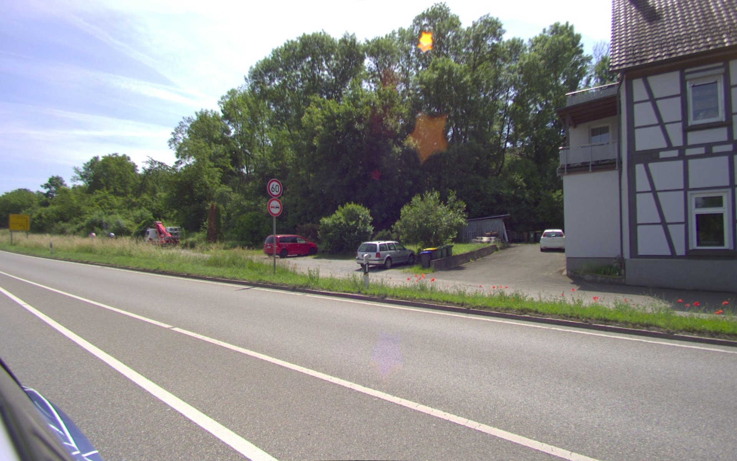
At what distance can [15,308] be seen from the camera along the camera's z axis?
8.24 meters

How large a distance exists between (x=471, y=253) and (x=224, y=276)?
51.1ft

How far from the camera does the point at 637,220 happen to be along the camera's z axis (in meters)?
14.4

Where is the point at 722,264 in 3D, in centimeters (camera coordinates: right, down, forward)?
(1211, 114, 1291)

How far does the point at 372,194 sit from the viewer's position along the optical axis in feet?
120

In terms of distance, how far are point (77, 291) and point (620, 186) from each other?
20.1 metres

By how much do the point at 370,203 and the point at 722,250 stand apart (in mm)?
28740

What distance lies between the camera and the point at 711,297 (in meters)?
11.7

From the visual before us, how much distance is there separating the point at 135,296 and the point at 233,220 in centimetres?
4085

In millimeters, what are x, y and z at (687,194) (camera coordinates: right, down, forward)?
(11506, -1211, 13573)

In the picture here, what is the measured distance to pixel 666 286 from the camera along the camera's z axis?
1374 centimetres

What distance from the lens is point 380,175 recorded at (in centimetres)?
4048

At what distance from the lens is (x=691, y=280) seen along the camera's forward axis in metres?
13.4

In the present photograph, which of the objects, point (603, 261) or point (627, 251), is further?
point (603, 261)

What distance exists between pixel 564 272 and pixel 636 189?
5.08 m

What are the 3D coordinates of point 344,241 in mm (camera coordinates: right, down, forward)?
(-1343, 867, 28169)

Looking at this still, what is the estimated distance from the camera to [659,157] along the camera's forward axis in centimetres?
1409

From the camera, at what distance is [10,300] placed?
9317mm

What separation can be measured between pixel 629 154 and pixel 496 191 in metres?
22.0

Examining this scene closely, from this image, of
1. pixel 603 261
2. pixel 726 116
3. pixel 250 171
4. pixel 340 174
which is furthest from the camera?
pixel 250 171

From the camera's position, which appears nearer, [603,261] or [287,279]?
[287,279]

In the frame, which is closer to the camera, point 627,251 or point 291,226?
point 627,251

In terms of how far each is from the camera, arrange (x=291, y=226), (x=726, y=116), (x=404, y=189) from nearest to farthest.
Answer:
1. (x=726, y=116)
2. (x=404, y=189)
3. (x=291, y=226)
